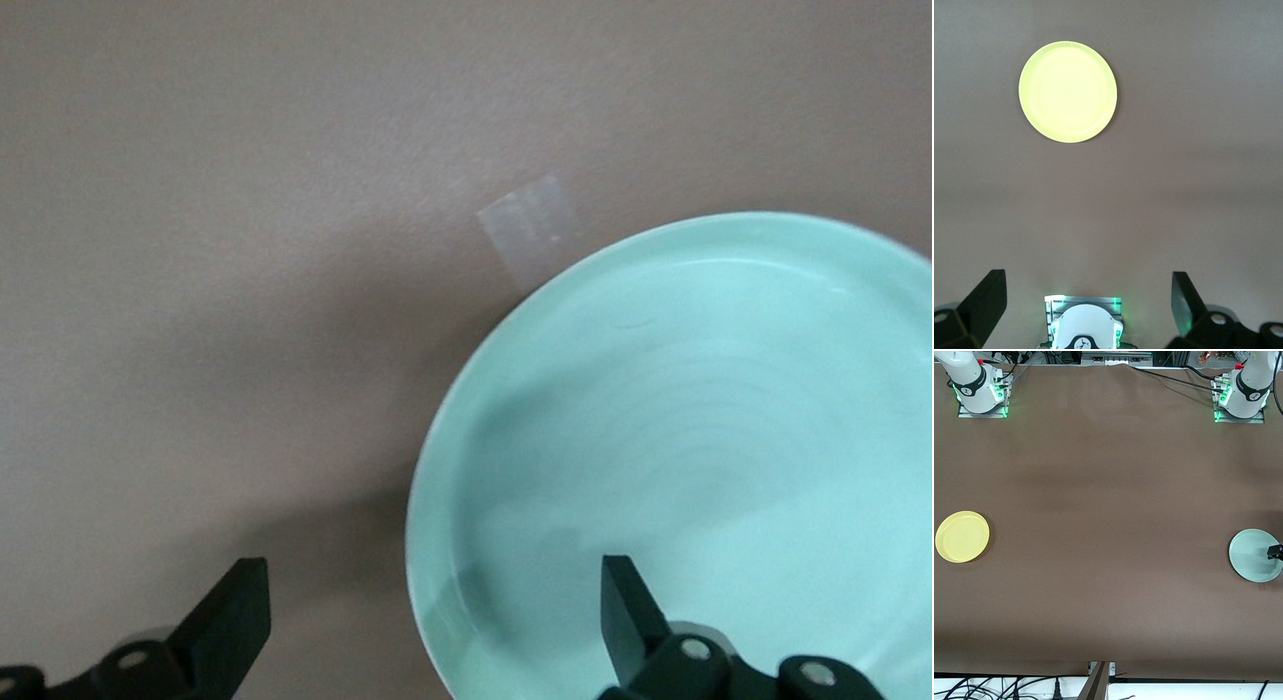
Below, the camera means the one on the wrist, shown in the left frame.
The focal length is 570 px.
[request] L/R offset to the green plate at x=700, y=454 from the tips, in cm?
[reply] right 8 centimeters
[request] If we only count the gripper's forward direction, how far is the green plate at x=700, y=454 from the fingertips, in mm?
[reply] 5 millimeters
